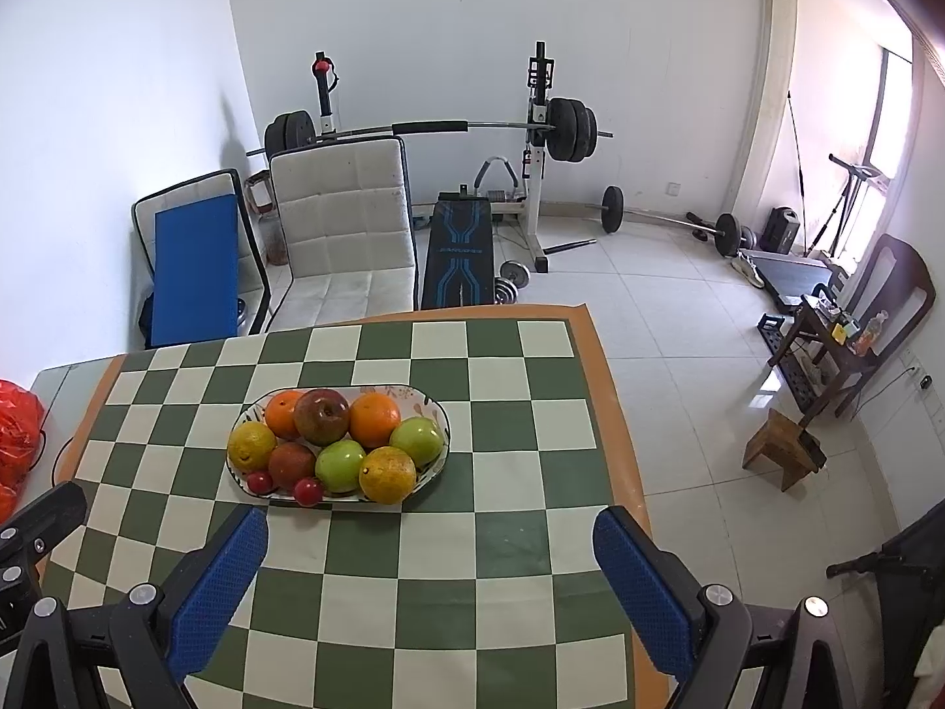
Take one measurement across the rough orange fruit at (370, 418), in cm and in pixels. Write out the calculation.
Real size ≈ 5.4 cm
Edge pixels: (351, 407), (392, 431)
Size in pixels = √((392 − 351)² + (431 − 407)²) = 48 px
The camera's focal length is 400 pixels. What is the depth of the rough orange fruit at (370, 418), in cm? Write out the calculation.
Depth = focal length × real size ÷ size in pixels = 400 × 5.4 ÷ 48 = 45.0 cm
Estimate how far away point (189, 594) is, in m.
0.070
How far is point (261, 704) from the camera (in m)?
0.295
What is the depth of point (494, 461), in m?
0.461
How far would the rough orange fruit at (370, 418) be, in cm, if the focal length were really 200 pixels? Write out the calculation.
Depth = focal length × real size ÷ size in pixels = 200 × 5.4 ÷ 48 = 22.5 cm
